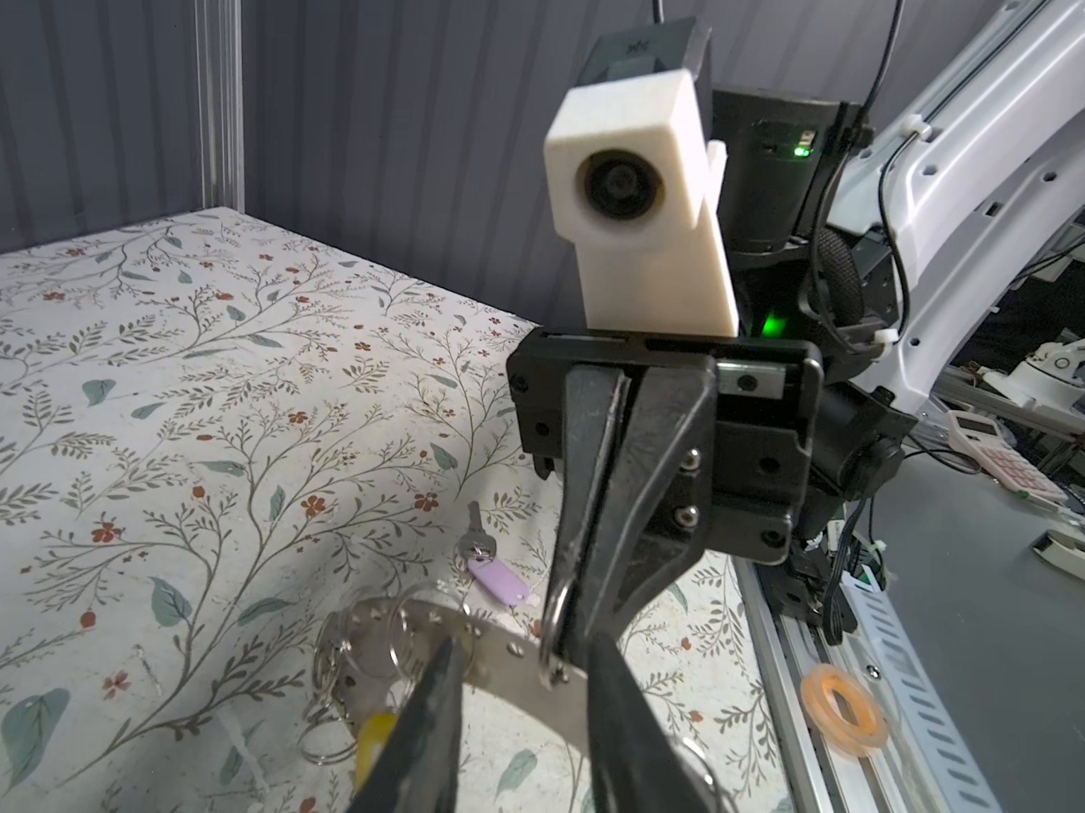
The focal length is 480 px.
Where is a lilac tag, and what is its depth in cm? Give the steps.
Position in the image: (491, 573)
Endpoints: (475, 558), (522, 602)
Size in the image = sqrt((522 - 475)^2 + (602 - 558)^2) = 64 px
Real size: about 4.0 cm
Distance = focal length * real size / size in the image = 480 * 4.0 / 64 = 30.0 cm
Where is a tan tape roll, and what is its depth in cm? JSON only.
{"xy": [864, 735], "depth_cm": 28.9}
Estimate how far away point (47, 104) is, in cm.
46.9
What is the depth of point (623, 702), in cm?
7.5
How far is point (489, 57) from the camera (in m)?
0.586
